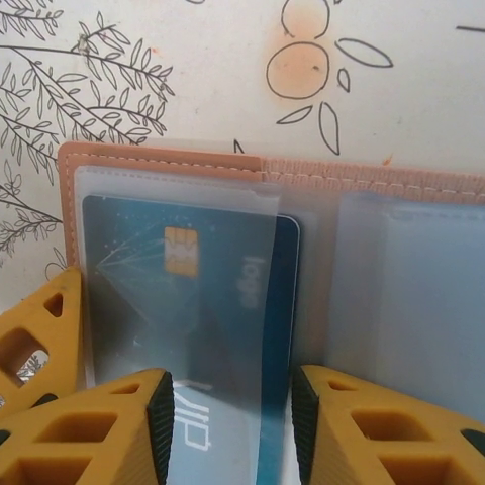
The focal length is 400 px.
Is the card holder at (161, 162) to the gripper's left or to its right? left
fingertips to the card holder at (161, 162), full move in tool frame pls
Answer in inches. left by 0.7in, up by 1.8in, forward by 1.0in
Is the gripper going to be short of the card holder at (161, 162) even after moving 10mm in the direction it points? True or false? true
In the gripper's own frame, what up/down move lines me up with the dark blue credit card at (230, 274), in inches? up by 1.0in
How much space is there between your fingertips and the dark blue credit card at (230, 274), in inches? 1.1in
